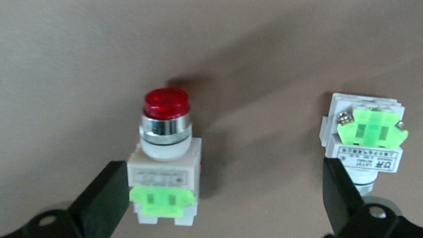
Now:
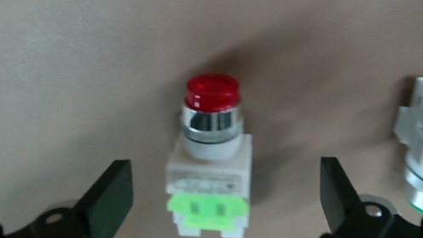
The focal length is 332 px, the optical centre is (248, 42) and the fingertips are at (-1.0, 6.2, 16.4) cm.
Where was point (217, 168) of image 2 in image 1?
[168, 165]
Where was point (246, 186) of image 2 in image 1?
[193, 180]
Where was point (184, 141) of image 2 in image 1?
[142, 143]
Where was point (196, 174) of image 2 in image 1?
[151, 170]
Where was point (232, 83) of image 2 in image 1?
[182, 95]
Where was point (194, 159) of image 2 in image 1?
[150, 158]
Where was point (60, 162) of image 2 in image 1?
[39, 162]
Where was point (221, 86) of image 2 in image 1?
[173, 98]
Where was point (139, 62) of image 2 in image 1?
[107, 77]
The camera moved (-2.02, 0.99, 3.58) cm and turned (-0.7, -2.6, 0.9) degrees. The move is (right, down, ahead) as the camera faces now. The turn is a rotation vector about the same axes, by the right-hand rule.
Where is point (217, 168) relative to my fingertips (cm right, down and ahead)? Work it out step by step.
Same point in image 1: (168, 165)
Lens distortion: small
With the camera's turn undone = (168, 165) rotated by (0.7, 2.6, -0.9) degrees = (186, 160)
Shift in x = 186 - 217 = -31 px
Pixels from centre = 186 - 248 = -62 px
Depth = (focal length × move right - pixels from centre × move ahead) / shift = (332 × (-2.02) - (-62) × 3.58) / (-31) = (-670.64 - (-221.96)) / (-31) = -448.68 / (-31) = 14.5 cm
Right of the camera = (x - centre x) × depth / focal length = (217 - 248) × 14.5 / 332 = -1.4 cm
Down from the camera = (y - centre y) × depth / focal length = (168 - 42) × 14.5 / 332 = 5.5 cm
Offset = (right, down, depth) - fingertips = (-1.4, 5.5, 14.5) - (-1.0, 6.2, 16.4) = (-0.4, -0.7, -1.9) cm
Is that point where the fingertips would close? yes
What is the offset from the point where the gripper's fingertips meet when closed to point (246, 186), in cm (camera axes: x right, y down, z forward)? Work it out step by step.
Same point in image 1: (193, 180)
Lens distortion: small
With the camera's turn undone = (193, 180) rotated by (0.7, 2.6, -0.9) degrees = (211, 175)
Shift in x = 211 - 246 = -35 px
Pixels from centre = 211 - 248 = -37 px
Depth = (focal length × move right - pixels from centre × move ahead) / shift = (332 × (-2.02) - (-37) × 3.58) / (-35) = (-670.64 - (-132.46)) / (-35) = -538.18 / (-35) = 15.4 cm
Right of the camera = (x - centre x) × depth / focal length = (246 - 248) × 15.4 / 332 = -0.1 cm
Down from the camera = (y - centre y) × depth / focal length = (186 - 42) × 15.4 / 332 = 6.7 cm
Offset = (right, down, depth) - fingertips = (-0.1, 6.7, 15.4) - (-1.0, 6.2, 16.4) = (0.9, 0.5, -1.0) cm
Is that point where the fingertips would close? yes
